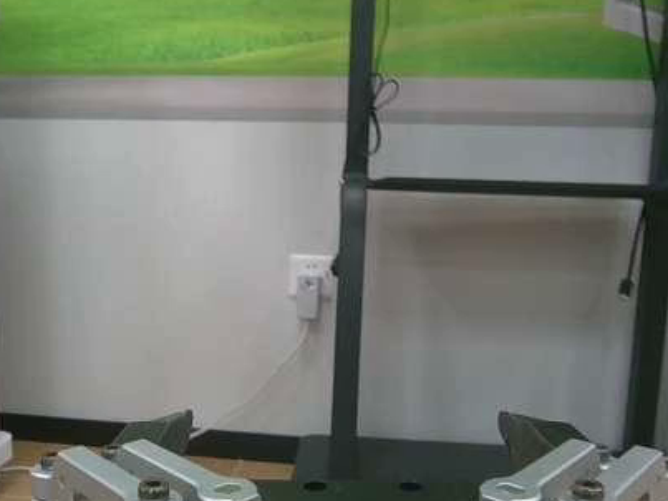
Operator: Estimate how far from the lens the black metal stand at (532, 188) is. Report lengths in metres. Number only.
Robot: 0.94
Operator: i need the depth for point (652, 317)
Report lengths in metres. Number only.
Robot: 1.12
Operator: What's the depth to point (206, 175) in metres? Number only.
Robot: 1.28
Operator: how far away is point (63, 415) from the camera in this shot
Report lengths in metres. Number only.
Robot: 1.36
